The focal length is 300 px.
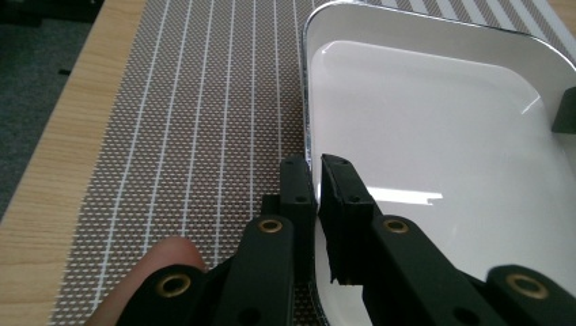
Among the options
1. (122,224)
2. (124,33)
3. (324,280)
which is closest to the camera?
(324,280)

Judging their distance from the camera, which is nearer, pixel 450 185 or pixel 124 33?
pixel 450 185

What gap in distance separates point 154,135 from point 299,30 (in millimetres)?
106

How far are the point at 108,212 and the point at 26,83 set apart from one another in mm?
1058

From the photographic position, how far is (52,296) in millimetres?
98

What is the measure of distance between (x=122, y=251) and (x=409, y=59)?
0.166 meters

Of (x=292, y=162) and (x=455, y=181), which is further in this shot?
(x=455, y=181)

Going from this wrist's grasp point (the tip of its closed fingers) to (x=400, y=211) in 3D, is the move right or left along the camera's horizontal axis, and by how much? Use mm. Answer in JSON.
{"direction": "right", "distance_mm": 32}

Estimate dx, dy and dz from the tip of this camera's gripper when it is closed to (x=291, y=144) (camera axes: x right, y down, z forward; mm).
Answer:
(-8, -16, 26)

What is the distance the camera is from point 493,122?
0.508ft

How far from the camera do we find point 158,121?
0.442 ft

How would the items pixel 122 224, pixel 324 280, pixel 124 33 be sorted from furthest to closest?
pixel 124 33 > pixel 122 224 > pixel 324 280

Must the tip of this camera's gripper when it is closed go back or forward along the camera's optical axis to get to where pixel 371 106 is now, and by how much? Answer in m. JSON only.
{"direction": "forward", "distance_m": 0.022}

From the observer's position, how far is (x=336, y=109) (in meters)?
0.130

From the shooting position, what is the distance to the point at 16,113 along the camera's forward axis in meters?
0.813

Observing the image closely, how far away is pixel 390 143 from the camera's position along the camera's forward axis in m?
0.127

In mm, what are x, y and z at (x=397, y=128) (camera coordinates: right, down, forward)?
(49, -16, 133)

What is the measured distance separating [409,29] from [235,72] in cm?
9.4

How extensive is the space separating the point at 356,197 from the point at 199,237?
6.7cm

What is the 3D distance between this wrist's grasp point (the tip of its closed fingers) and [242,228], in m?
0.034

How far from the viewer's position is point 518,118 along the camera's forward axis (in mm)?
161

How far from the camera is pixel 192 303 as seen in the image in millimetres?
53

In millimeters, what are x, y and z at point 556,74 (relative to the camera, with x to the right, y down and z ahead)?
(144, -48, 157)

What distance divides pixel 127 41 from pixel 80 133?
0.058 metres

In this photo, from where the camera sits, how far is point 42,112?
82.8 cm

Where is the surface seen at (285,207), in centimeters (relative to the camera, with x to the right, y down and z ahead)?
(-0.1, 1.1, 7.6)

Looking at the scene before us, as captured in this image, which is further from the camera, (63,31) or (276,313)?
(63,31)
